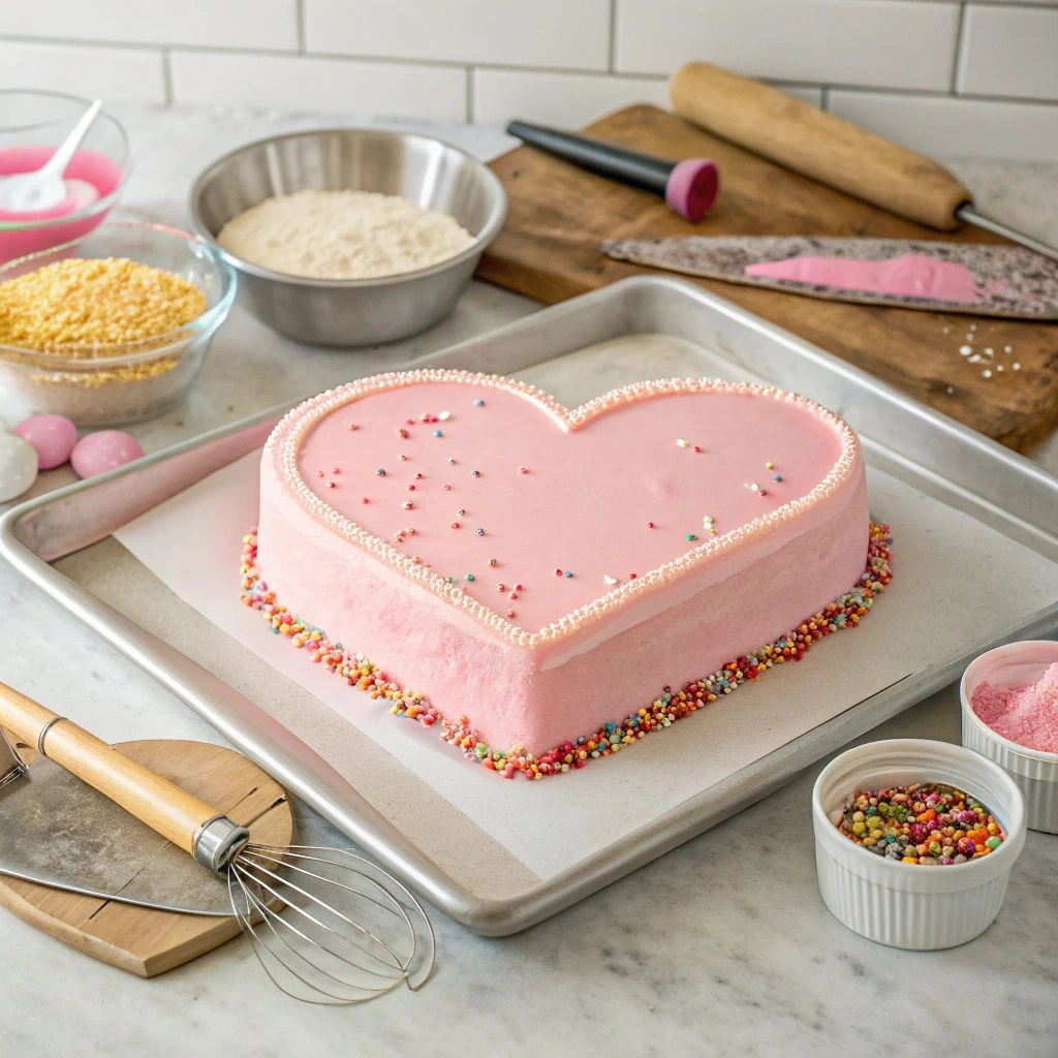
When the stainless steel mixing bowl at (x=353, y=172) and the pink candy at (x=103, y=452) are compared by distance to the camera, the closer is the pink candy.
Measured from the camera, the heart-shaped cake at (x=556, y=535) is 80.4 centimetres away.
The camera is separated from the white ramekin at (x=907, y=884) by 68.6 centimetres.
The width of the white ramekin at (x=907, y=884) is 7.0 centimetres.
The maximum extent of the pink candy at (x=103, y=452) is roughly 3.1 centimetres.
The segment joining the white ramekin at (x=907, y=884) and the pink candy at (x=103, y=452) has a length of 41.2 centimetres.
